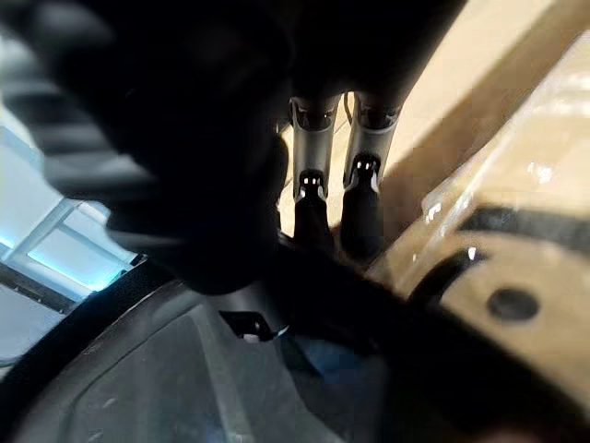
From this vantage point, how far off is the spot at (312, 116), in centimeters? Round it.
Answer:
10
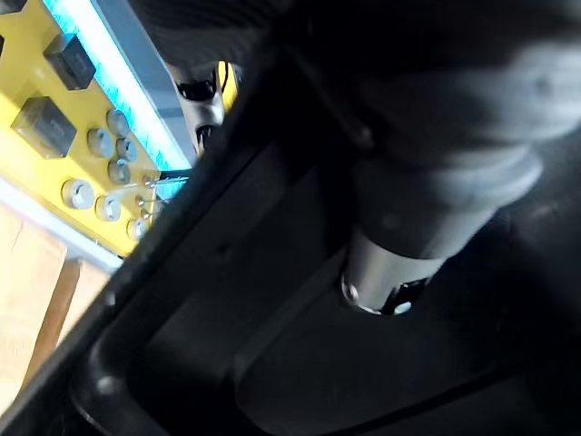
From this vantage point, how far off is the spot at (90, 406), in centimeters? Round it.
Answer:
10
